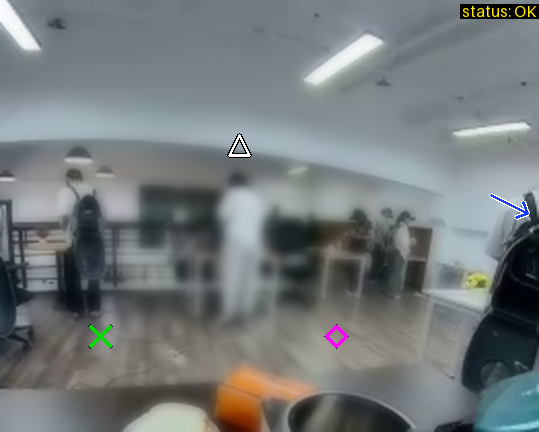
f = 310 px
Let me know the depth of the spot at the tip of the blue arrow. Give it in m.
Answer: about 1.22 m
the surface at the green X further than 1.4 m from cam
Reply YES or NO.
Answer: YES
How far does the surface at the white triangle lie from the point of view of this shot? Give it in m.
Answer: about 3.94 m
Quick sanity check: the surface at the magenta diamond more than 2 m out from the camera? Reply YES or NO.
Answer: YES
